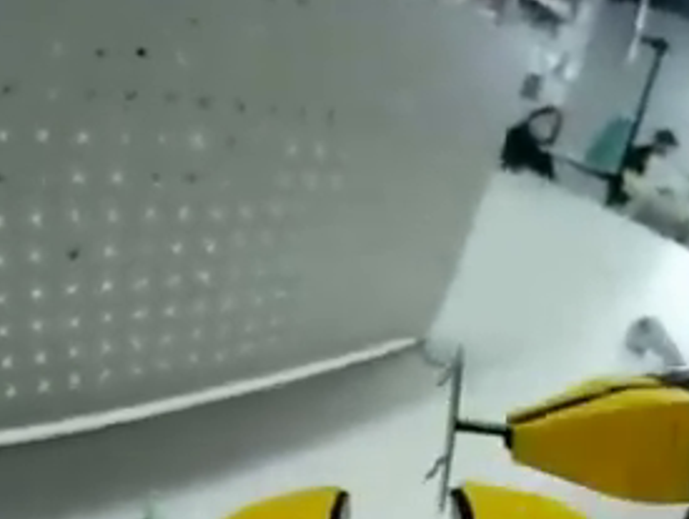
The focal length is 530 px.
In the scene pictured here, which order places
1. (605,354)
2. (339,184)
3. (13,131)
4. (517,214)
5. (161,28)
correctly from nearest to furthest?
(13,131) < (161,28) < (339,184) < (605,354) < (517,214)

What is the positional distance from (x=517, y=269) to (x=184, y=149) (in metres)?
0.768

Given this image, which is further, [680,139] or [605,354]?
[680,139]

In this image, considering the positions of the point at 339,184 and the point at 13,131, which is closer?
the point at 13,131

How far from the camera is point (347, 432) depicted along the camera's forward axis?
0.460 m

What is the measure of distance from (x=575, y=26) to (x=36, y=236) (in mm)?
4966

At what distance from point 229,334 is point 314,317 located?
3.50 inches

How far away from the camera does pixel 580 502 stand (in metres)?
0.425

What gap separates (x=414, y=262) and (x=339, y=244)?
0.117 metres

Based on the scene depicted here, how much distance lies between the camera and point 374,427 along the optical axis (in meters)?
0.475

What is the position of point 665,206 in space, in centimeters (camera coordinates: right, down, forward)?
(191.9, -30.4, 277.6)

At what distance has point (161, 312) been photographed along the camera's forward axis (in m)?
0.376

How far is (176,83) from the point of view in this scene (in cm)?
29.9

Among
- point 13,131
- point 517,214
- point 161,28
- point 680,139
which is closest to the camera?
point 13,131

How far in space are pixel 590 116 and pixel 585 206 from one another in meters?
3.419

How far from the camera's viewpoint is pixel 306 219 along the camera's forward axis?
42.4 centimetres

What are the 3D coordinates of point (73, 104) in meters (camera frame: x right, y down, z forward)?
(-0.155, -0.085, 0.265)

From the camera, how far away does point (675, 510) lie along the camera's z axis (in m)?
0.423

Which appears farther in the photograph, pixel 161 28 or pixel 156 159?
pixel 156 159

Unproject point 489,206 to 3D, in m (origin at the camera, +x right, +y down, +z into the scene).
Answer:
(0.375, -0.136, 1.341)

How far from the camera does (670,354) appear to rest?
70.3 centimetres

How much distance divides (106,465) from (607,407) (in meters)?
0.358

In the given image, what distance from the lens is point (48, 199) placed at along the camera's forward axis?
28.1 cm
